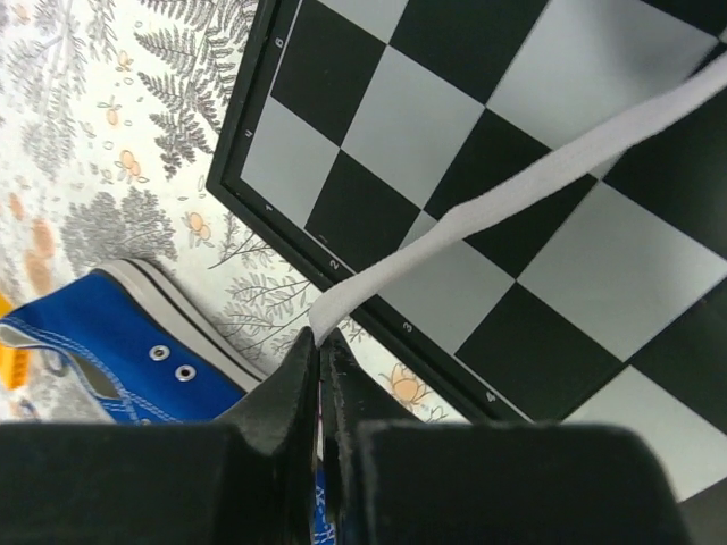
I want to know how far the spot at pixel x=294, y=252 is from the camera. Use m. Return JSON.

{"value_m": 0.189}

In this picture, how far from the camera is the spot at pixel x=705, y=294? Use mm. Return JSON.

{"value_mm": 125}

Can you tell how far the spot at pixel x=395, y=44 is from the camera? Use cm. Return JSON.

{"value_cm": 14.5}

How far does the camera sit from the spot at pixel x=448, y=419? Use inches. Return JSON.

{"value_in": 8.0}

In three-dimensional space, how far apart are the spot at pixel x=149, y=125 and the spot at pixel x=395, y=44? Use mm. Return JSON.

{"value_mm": 156}

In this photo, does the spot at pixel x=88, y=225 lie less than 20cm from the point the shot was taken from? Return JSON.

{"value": false}

